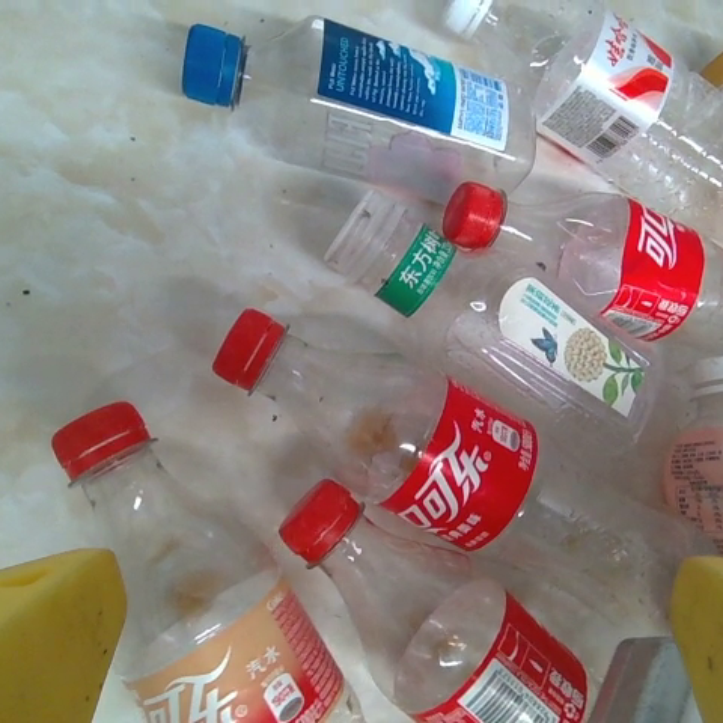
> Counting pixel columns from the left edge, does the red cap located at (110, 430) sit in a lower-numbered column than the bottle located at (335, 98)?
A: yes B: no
A
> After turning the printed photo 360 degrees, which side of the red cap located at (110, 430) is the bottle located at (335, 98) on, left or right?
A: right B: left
A
